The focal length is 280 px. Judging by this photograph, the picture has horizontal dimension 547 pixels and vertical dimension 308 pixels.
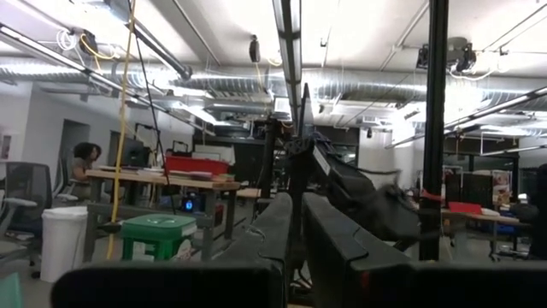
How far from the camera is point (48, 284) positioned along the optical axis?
7.578 feet

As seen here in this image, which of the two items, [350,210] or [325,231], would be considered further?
[350,210]

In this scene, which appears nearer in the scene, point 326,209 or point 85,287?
point 85,287

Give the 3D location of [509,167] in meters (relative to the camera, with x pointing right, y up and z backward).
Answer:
(4.088, -0.185, -4.781)

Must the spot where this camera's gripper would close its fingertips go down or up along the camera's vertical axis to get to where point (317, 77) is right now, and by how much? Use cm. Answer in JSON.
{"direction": "up", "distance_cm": 116.7}

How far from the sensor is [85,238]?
2.318m

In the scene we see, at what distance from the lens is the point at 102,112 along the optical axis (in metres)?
5.194

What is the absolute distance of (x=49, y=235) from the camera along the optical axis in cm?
222.8

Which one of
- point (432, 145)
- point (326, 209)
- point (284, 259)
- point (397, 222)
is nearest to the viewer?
point (284, 259)

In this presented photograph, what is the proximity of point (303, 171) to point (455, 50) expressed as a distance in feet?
11.077

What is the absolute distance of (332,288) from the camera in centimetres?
7.2

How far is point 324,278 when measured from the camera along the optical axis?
7.7 cm

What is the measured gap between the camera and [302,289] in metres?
0.756

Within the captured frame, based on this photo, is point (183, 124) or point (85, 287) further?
point (183, 124)

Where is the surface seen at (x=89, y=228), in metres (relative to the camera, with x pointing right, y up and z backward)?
(-1.576, -0.602, -2.318)

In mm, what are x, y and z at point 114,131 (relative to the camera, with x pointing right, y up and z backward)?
(-3143, 493, -5348)

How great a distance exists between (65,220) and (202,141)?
336.6 centimetres

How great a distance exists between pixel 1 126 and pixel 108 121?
147.3 cm

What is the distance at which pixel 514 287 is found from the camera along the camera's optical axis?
35 mm

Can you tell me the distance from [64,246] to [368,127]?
4.663m

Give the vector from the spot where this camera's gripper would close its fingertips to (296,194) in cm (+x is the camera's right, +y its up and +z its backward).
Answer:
(4.1, -7.6, -58.4)

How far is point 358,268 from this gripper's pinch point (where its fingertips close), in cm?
5.4

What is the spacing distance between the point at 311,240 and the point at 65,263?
289.9 cm

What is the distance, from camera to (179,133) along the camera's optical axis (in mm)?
5387

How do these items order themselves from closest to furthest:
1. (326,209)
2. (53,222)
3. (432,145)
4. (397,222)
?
(326,209) < (397,222) < (432,145) < (53,222)

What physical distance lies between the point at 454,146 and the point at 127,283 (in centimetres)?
583.0

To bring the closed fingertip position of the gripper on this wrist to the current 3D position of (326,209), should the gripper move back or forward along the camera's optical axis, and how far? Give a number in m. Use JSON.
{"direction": "back", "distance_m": 0.022}
